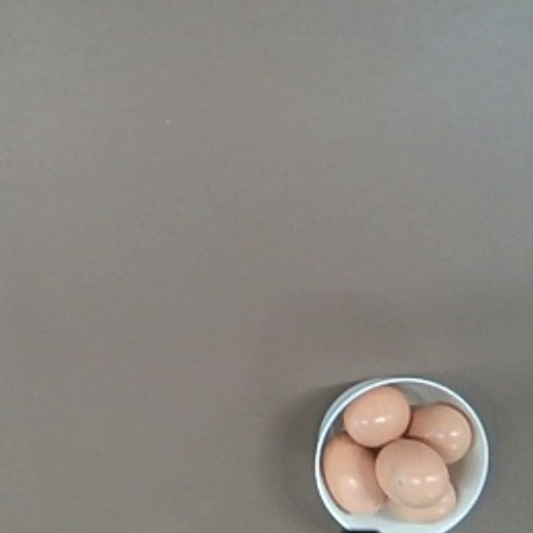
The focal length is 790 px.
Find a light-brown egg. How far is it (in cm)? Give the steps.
Position in the image: (440, 428)
Opposite edges: (414, 409), (468, 448)
Span in pixels = √((468 - 414)² + (448 - 409)²) = 67 px
Actual span ≈ 4.3 cm
Distance = focal length × actual span / span in pixels = 790 × 4.3 / 67 = 50.7 cm
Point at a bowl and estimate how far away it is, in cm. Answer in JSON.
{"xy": [468, 470], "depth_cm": 54.0}
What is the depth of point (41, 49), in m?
0.541
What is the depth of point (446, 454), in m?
0.529
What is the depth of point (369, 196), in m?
0.557
